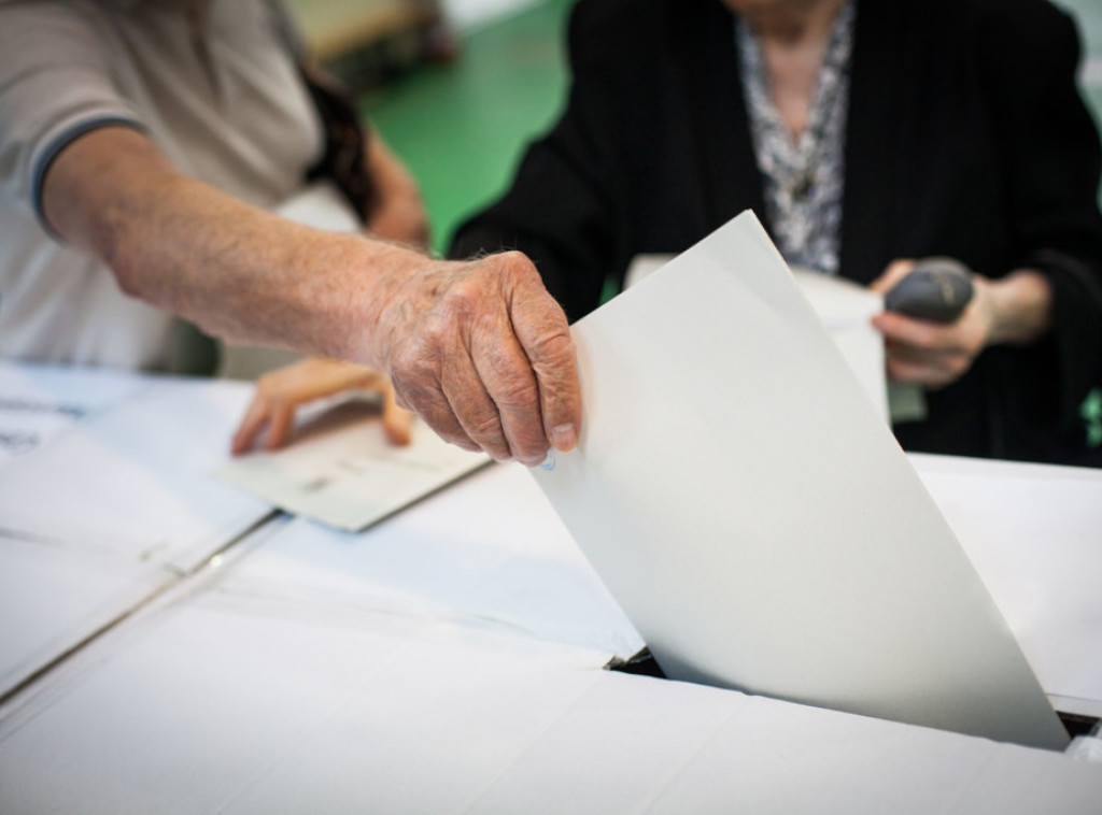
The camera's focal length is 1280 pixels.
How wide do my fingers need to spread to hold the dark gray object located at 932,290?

It measures about 6 centimetres.

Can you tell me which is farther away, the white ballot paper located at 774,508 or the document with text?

Farther: the document with text

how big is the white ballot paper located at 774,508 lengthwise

I'd guess 30 centimetres.

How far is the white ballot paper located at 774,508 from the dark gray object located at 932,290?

It comes to 33 centimetres.

